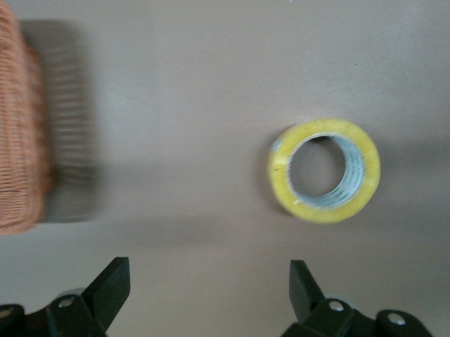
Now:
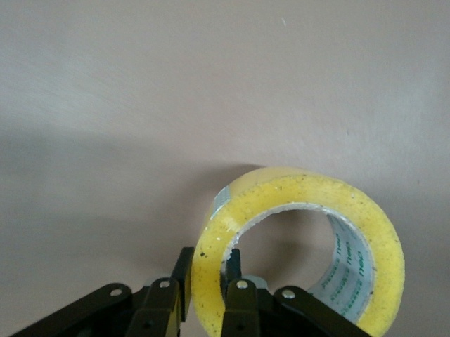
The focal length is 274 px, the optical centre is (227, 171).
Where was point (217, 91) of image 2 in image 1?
[256, 62]
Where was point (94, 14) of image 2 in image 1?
[168, 36]
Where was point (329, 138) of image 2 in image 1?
[342, 72]
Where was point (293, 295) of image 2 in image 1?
on the gripper
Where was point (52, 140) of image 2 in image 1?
[162, 122]
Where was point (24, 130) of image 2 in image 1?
[144, 120]
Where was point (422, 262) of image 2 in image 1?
[438, 145]
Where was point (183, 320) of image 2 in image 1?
on the gripper
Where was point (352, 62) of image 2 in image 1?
[347, 12]
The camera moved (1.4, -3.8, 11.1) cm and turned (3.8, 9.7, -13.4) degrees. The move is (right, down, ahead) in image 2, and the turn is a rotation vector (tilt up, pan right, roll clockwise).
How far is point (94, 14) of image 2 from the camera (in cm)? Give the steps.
Same point in image 1: (168, 36)
Lens distortion: small
Corrected for the turn = (168, 36) rotated by (-3.8, -9.7, 13.4) degrees = (152, 37)
Shift in x = 152 - 94 = 58 px
Pixels from centre = 152 - 227 = -75 px
Depth = (focal length · move right - pixels from centre · move ahead) / shift = (274 · 1.4 - (-75) · 11.1) / 58 = (383.6 - (-832.5)) / 58 = 1216.1 / 58 = 21.0 cm
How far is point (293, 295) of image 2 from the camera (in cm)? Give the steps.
Same point in image 1: it moves with the camera, so can't triangulate
Depth by eye ≈ 10.9 cm
